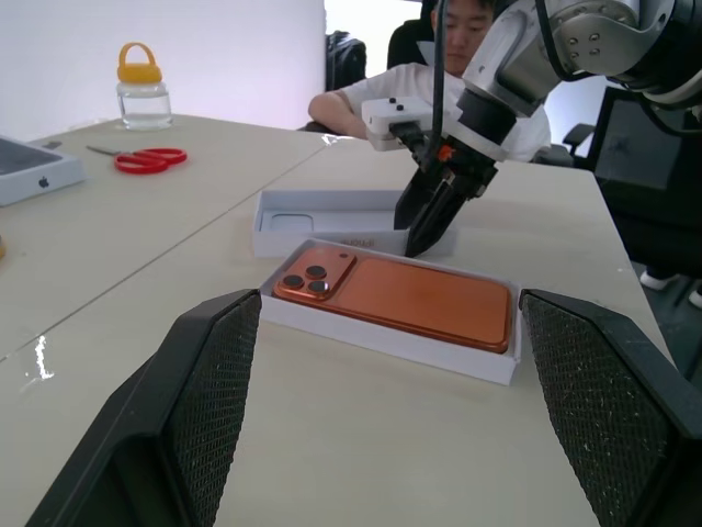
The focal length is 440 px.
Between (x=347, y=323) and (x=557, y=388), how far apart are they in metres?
0.190

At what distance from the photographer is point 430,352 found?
259mm

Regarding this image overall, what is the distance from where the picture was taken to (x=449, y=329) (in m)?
0.262

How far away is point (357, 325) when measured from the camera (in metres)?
0.269

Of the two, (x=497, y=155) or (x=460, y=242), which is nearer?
(x=497, y=155)

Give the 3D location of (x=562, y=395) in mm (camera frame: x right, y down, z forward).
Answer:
(41, 25, 84)

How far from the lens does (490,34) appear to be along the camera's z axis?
0.315 meters

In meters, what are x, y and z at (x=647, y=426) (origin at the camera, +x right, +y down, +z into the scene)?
(0.043, 0.023, 0.061)

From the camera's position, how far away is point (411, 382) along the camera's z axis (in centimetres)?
25.0

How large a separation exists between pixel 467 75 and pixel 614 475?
0.318 m

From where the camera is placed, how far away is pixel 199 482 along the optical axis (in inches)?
2.64

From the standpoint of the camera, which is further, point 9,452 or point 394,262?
point 394,262

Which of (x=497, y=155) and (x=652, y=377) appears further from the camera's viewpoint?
(x=497, y=155)

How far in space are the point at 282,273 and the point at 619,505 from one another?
0.264m

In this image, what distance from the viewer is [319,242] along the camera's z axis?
1.155 feet

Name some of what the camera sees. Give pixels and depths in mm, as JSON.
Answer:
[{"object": "lid", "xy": [328, 216], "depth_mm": 439}]

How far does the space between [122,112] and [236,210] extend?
0.398 meters

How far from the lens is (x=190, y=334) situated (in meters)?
0.073
